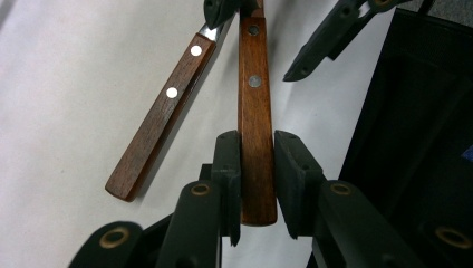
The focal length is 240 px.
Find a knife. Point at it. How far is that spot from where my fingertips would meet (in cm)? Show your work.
Where the fingertips would meet: pixel (256, 150), depth ~ 11.4 cm
Knife: pixel (131, 173), depth ~ 12.6 cm
Ahead = object depth - fingertip depth = 12.6 - 11.4 = 1.2 cm
Right of the fingertips ~ -6.5 cm
Down from the fingertips ~ 1.3 cm
Total distance = sqrt(ahead**2 + right**2 + down**2) = sqrt(1.2**2 + (-6.5)**2 + 1.3**2) = 6.7 cm
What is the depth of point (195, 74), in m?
0.13
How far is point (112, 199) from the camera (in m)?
0.13
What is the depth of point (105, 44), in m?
0.15
